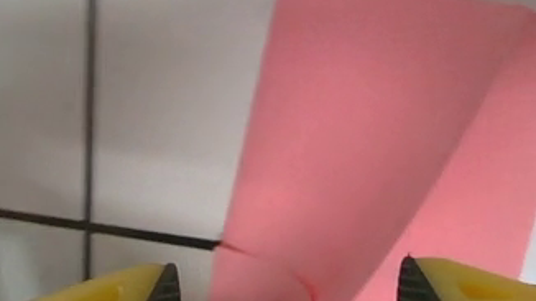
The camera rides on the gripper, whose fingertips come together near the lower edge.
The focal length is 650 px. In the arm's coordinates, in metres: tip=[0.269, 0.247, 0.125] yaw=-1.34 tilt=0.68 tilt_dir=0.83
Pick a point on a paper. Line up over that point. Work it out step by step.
Paper: at (408, 130)
Spot straight below the gripper: (444, 193)
Gap right in the picture ≈ -0.010 m
Gap up in the picture ≈ 0.019 m
Picture right, in the arm's axes = (cos(yaw), sin(yaw)) = (cos(-1.34), sin(-1.34)) = (0.229, -0.973)
Picture up, in the arm's axes = (-sin(yaw), cos(yaw)) = (0.973, 0.229)
Move = gap right × picture right + gap up × picture up = -0.010 × (0.229, -0.973) + 0.019 × (0.973, 0.229) = (0.016, 0.014) m
New position = tip + move = (0.269, 0.247) + (0.016, 0.014) = (0.285, 0.261) m
Length of the move = √(0.016² + 0.014²) = 0.021 m
Already lined up (within 0.02 m)? 0.021 ≥ 0.02, so no
